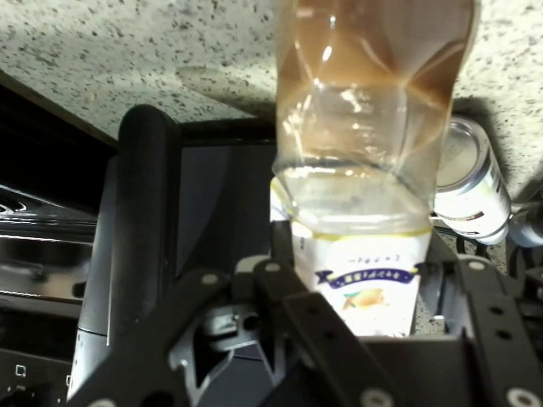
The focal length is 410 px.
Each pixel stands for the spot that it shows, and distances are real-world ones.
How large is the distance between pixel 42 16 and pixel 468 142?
0.236 metres

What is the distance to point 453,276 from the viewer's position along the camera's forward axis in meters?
0.126

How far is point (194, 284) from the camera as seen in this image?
0.373 ft

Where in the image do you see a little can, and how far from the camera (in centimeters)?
[471,190], 24.1 centimeters

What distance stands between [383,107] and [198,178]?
16.4cm

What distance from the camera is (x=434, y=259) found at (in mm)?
139

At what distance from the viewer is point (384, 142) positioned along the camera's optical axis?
143 millimetres

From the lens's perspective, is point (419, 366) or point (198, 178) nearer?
point (419, 366)

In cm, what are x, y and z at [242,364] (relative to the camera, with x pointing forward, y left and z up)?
(24.2, 1.7, -9.4)

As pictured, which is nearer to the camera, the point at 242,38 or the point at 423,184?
the point at 423,184

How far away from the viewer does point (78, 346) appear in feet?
0.988

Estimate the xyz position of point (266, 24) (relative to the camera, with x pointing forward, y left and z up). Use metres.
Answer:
(0.191, 0.002, 0.082)

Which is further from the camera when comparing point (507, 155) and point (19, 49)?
point (507, 155)

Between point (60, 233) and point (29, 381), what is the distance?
16.7 centimetres

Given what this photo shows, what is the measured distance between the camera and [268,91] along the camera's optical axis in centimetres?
25.1

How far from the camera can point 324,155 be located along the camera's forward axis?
146 millimetres

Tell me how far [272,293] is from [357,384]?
0.042 metres

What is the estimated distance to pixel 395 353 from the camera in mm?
91
